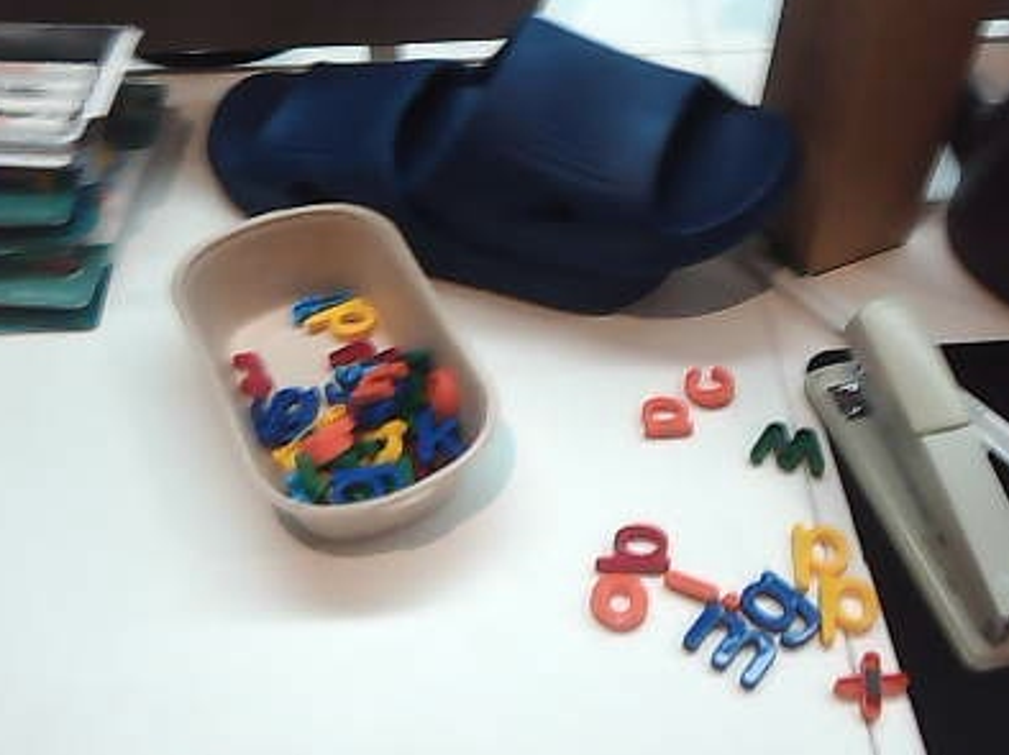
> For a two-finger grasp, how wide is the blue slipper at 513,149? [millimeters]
137mm
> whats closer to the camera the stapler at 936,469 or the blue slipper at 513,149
the stapler
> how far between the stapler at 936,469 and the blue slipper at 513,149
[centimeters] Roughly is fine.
23cm
